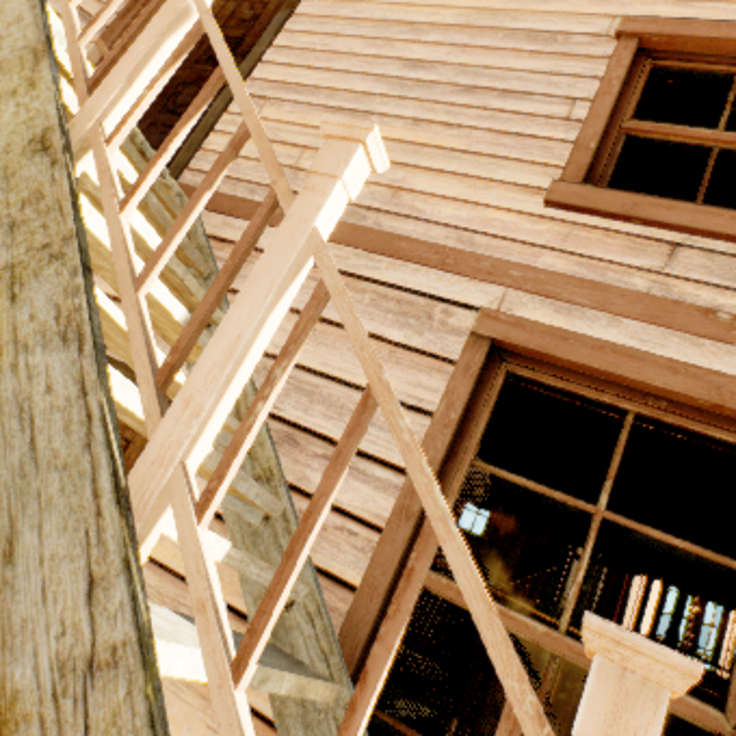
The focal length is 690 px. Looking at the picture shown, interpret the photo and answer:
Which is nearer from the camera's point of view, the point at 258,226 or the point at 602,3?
the point at 258,226

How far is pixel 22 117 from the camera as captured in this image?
2146 mm

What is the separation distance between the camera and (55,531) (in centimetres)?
145

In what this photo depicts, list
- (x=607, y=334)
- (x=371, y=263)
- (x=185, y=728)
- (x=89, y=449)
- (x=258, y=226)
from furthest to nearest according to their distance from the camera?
(x=371, y=263)
(x=607, y=334)
(x=185, y=728)
(x=258, y=226)
(x=89, y=449)

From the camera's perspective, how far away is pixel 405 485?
299 centimetres

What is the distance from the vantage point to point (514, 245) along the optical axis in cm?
339

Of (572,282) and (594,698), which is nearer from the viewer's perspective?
(594,698)

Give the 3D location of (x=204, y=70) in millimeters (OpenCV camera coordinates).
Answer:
(-1170, -2128, 4616)

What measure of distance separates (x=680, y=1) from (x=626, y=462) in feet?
8.65

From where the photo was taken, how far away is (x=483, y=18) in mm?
4138

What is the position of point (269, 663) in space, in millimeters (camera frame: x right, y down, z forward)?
(-291, 819, 2073)

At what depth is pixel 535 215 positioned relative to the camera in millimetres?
3435

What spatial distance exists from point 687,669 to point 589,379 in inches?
80.5

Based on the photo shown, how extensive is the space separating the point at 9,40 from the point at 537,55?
284 cm

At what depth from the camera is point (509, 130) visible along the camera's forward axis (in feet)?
12.2

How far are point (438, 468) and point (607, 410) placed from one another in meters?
0.80

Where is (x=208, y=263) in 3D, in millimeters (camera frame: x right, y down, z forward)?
(-860, -575, 3601)

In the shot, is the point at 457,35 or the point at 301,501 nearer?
the point at 301,501

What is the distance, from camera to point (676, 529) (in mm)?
2913

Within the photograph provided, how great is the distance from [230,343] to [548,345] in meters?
1.84

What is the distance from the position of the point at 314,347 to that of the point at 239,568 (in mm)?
1423

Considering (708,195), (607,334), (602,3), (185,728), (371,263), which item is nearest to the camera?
(185,728)

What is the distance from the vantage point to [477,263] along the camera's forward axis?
3.37 meters
